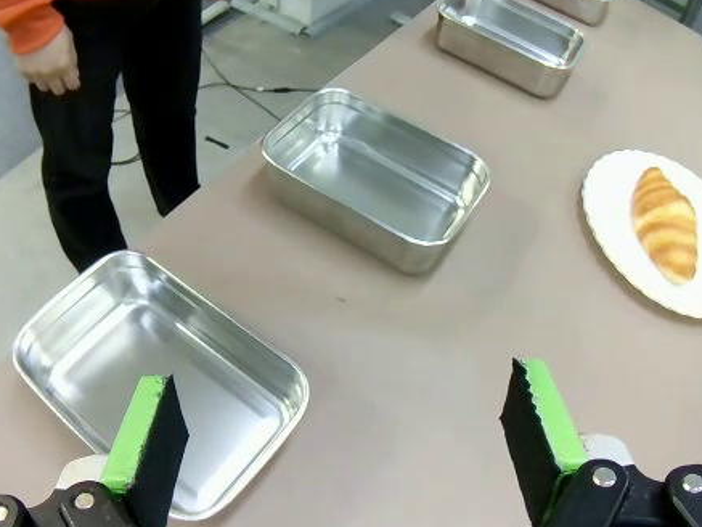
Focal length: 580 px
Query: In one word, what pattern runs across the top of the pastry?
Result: Stripes
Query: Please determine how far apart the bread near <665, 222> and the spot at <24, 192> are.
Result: 1.603 metres
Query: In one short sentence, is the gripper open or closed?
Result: The gripper is open.
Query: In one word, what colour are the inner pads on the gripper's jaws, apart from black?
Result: Green
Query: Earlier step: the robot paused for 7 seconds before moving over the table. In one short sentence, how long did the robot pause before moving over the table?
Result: The robot paused for 7 seconds.
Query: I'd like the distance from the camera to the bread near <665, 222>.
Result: 0.530 metres
